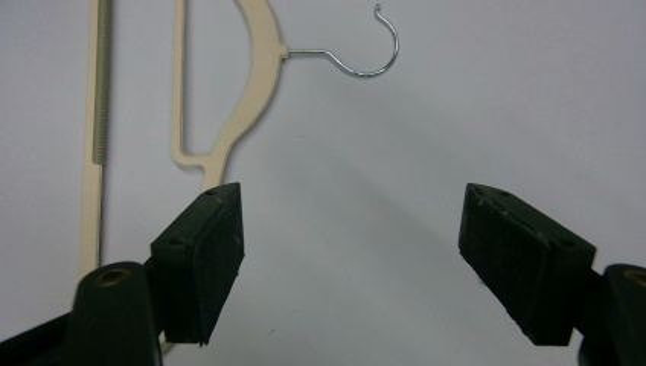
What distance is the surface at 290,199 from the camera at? 217 mm.
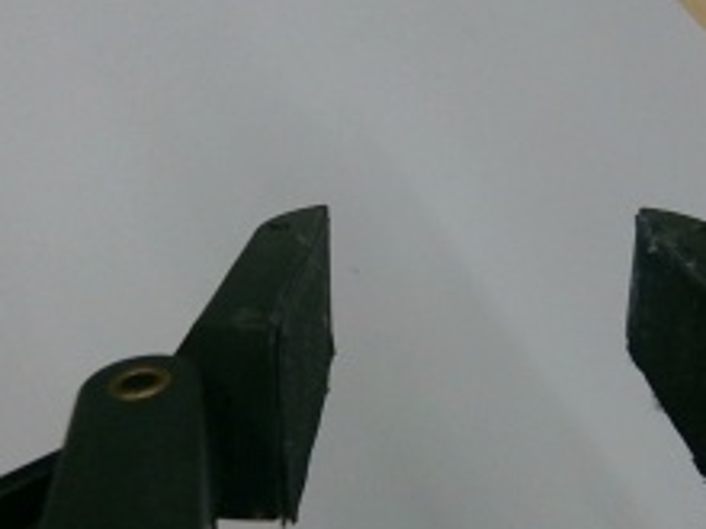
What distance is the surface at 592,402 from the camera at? 267 mm.
